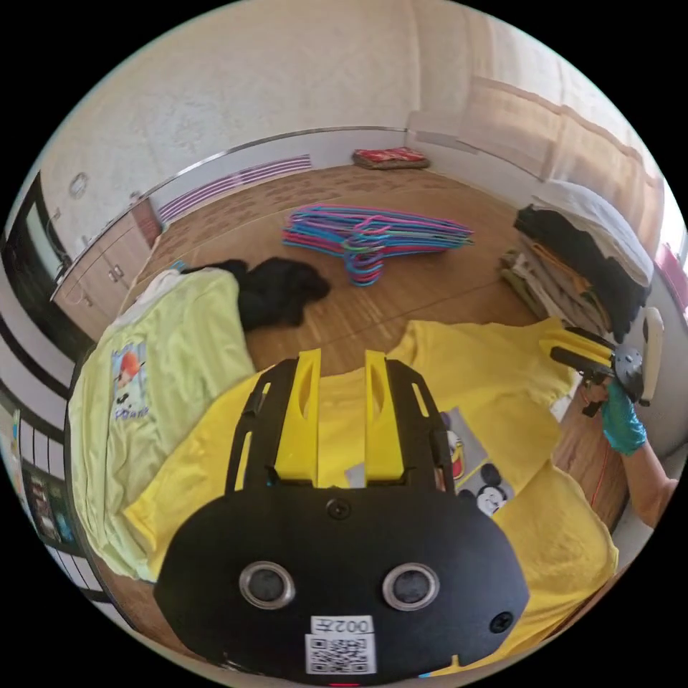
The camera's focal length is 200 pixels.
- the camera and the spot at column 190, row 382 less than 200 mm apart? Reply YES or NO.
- NO
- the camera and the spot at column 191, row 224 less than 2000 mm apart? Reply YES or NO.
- YES
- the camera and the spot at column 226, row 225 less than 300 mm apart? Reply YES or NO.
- NO
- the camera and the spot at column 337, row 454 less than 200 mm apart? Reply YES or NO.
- NO
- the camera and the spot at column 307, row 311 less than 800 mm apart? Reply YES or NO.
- YES
